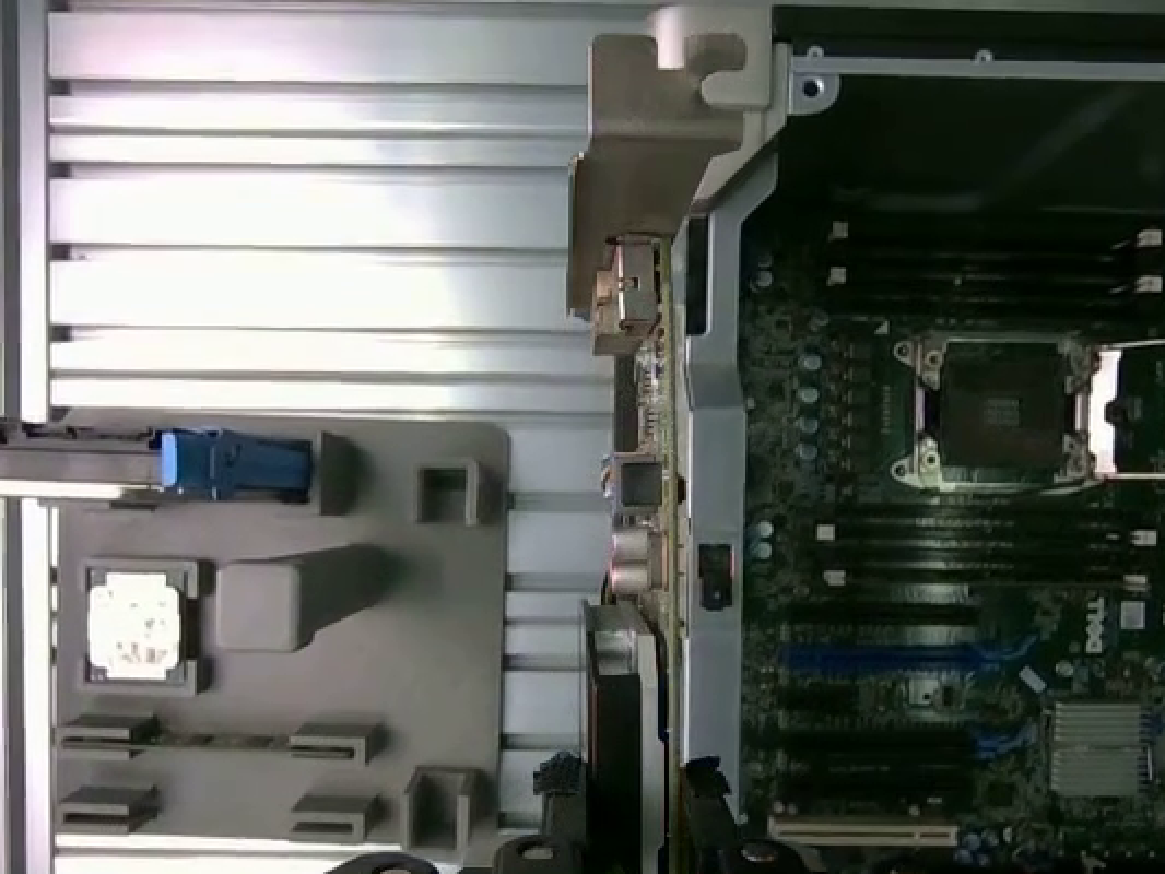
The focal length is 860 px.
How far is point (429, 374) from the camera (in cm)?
42.2
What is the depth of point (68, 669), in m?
0.422
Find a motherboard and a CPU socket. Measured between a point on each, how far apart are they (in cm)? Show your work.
Motherboard: pixel (1015, 582), depth ≈ 40.2 cm
CPU socket: pixel (1002, 396), depth ≈ 40.1 cm
Difference across the image ≈ 8.8 cm
Depth difference = 40.2 - 40.1 = 0.1 cm
Total distance = sqrt(difference across the image^2 + depth difference^2) = sqrt(8.8^2 + 0.1^2) = 8.8 cm
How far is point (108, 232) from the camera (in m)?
0.422
